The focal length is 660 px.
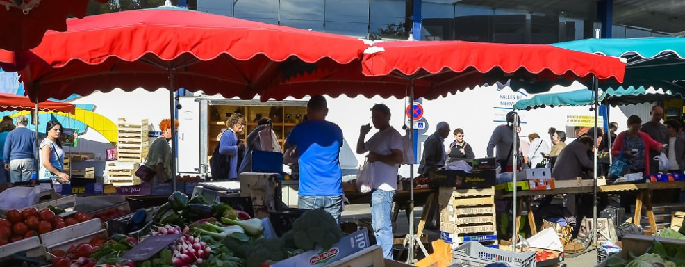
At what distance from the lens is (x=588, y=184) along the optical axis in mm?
8864

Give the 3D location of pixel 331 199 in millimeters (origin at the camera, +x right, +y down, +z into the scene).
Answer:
(-110, 670, 6715)

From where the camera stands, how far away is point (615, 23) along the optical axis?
24.8 meters

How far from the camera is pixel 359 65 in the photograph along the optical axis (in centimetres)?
749

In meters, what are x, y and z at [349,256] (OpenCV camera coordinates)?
(0.05, 0.73, 3.91)

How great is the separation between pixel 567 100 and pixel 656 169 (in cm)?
607

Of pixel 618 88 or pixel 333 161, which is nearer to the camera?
pixel 333 161

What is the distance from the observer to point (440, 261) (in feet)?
15.8

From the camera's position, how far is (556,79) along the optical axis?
811 cm

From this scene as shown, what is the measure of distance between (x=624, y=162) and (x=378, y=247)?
22.2 feet

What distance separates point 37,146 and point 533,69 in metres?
8.63

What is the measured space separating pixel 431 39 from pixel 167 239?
18058 millimetres

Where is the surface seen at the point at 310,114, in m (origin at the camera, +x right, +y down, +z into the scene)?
(-0.31, -0.19, 6.72)

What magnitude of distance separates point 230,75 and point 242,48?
3.32m

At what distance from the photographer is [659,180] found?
9.45 meters

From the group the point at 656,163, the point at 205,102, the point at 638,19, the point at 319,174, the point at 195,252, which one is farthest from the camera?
the point at 638,19

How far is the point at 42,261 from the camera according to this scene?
14.4 ft

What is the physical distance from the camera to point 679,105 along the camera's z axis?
881 inches

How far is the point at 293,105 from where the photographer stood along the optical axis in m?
18.7

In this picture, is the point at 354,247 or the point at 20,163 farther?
the point at 20,163

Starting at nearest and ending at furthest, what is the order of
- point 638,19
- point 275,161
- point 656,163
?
point 275,161
point 656,163
point 638,19

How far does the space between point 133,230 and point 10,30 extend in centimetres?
178

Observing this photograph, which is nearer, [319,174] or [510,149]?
[319,174]
